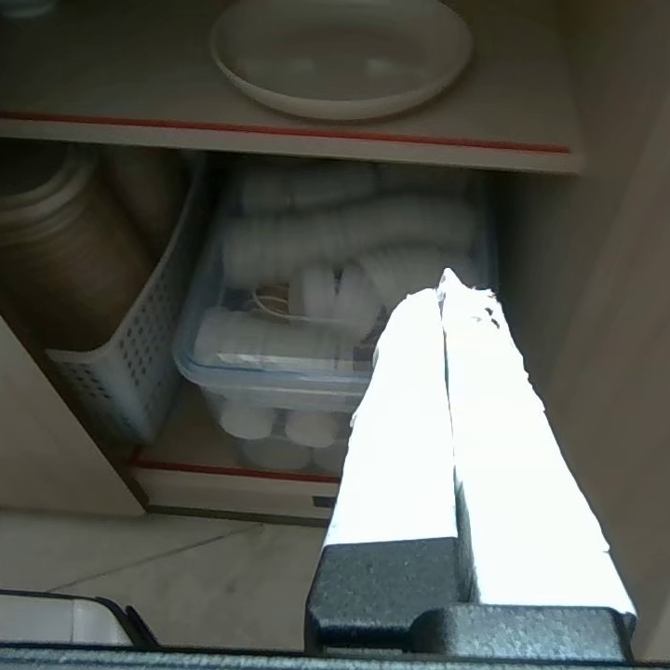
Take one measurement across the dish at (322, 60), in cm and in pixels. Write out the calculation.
Real span ~ 19.5 cm
Endpoints: (213, 60), (470, 60)
Span in the image = 470 - 213 = 257 px
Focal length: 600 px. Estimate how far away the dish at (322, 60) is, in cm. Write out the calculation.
Depth = focal length * real span / span in the image = 600 * 19.5 / 257 = 45.5 cm
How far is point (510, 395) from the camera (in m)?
0.10
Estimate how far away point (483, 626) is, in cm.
6.2
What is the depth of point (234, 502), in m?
0.70
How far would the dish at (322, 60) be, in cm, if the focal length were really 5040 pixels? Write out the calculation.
Depth = focal length * real span / span in the image = 5040 * 19.5 / 257 = 382.4 cm
